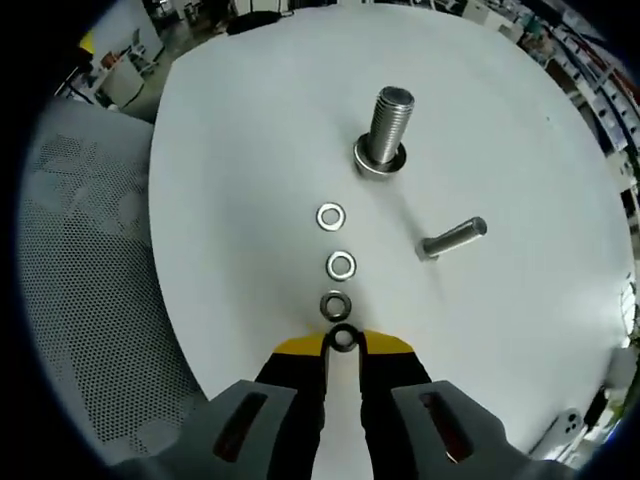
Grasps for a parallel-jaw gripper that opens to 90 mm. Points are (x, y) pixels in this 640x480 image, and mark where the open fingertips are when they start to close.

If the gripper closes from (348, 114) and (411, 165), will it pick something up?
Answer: Yes

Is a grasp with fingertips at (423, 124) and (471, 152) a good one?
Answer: No

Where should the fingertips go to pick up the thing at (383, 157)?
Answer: [[347, 130], [423, 148]]

